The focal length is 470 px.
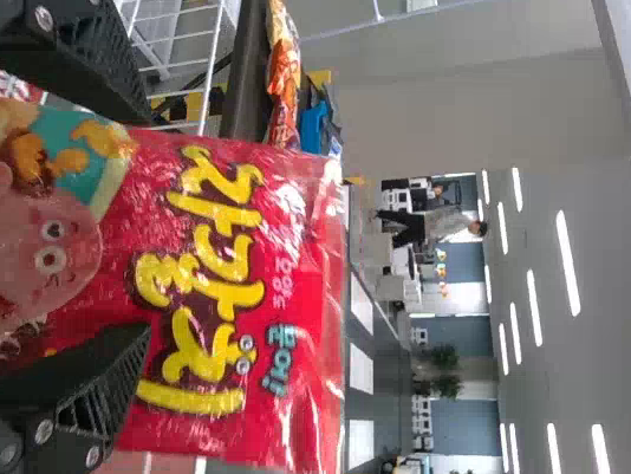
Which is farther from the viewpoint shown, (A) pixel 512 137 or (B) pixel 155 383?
(A) pixel 512 137

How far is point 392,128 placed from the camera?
2009 millimetres

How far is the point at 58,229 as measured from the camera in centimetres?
18.5

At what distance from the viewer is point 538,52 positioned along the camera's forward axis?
158.2cm

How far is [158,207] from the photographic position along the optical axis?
199mm

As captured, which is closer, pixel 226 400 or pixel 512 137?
pixel 226 400

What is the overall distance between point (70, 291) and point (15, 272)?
2.0 cm

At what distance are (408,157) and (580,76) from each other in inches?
30.83

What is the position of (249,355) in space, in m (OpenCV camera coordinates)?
(-0.029, 0.052, 0.206)

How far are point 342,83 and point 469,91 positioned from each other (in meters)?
0.497

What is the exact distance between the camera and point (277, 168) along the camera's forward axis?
0.228m

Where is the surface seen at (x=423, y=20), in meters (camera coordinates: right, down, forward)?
(0.412, -0.828, 1.734)

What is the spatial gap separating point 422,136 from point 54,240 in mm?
1995

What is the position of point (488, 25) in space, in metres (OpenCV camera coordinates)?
(0.633, -0.777, 1.656)

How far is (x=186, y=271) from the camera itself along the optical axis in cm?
19.8

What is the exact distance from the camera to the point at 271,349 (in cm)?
21.0

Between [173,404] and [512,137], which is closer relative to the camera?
[173,404]

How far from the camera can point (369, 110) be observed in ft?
6.304

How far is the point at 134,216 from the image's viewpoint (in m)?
0.195

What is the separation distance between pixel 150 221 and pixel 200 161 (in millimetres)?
36

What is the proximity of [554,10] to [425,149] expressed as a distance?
29.32 inches
